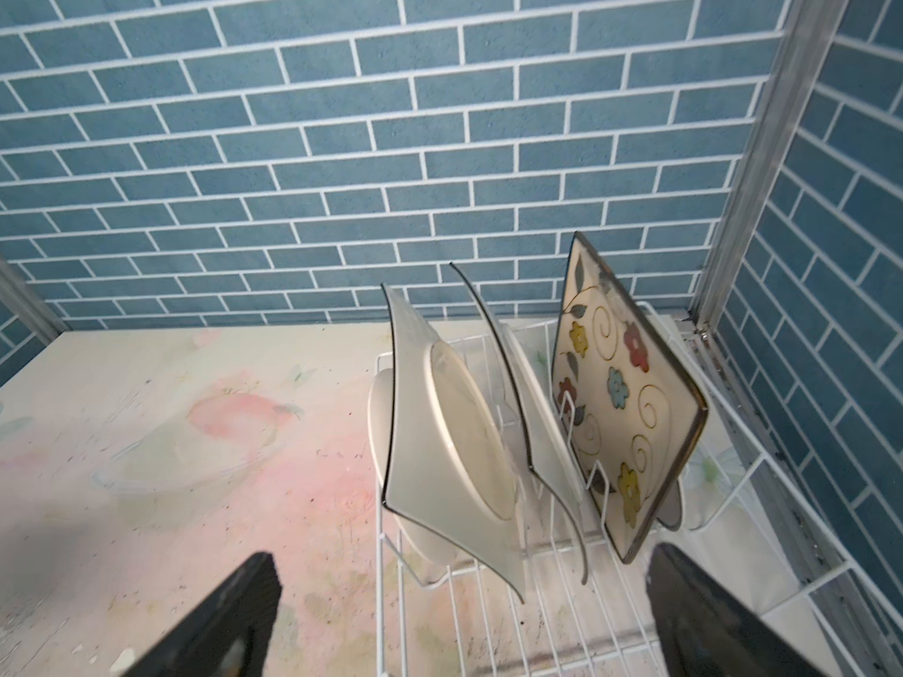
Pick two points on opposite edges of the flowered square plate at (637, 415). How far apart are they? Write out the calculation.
Actual span ≈ 21.8 cm
Edge pixels: (569, 253), (667, 493)
Span in pixels = sqrt((667 - 569)^2 + (493 - 253)^2) = 259 px
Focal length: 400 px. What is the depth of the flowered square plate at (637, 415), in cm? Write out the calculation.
Depth = focal length * actual span / span in pixels = 400 * 21.8 / 259 = 33.7 cm
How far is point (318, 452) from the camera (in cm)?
52.0
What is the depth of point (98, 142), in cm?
56.2
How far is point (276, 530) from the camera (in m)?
0.45
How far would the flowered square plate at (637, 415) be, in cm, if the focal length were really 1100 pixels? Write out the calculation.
Depth = focal length * actual span / span in pixels = 1100 * 21.8 / 259 = 92.6 cm
